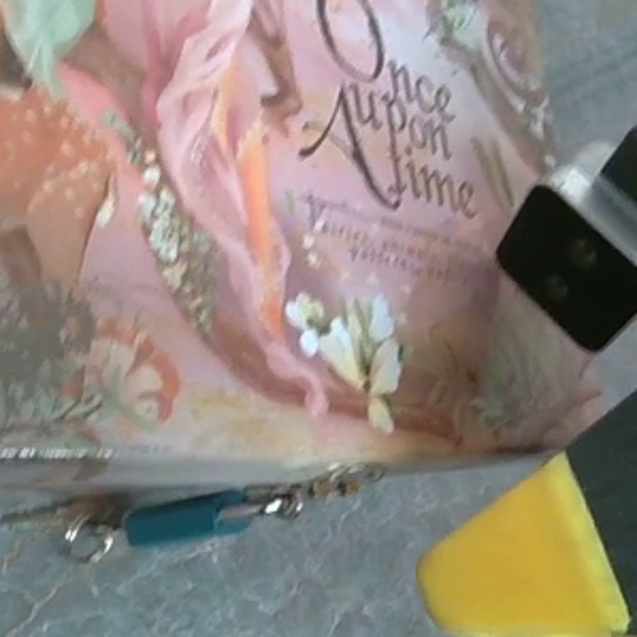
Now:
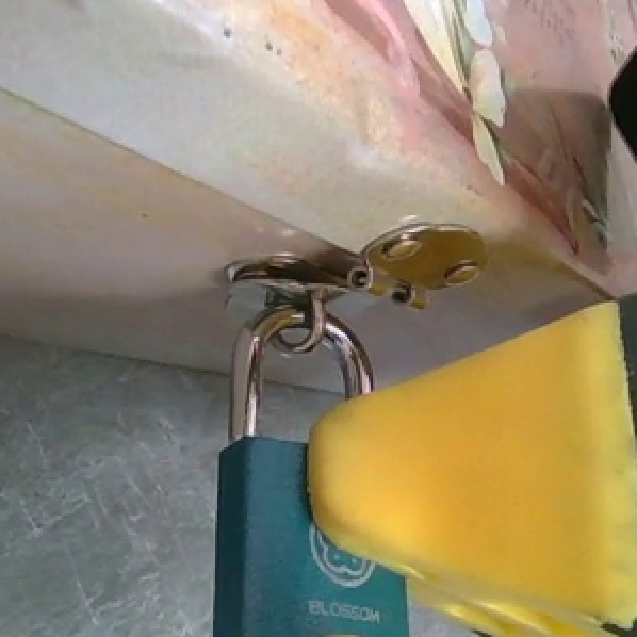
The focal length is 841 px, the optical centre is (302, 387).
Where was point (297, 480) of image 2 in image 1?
moved
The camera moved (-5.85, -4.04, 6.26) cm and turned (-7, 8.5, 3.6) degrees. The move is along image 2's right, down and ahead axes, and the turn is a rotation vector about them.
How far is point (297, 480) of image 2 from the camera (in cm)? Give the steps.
Same point in image 1: it moved, so can't triangulate
Depth ≈ 10.3 cm
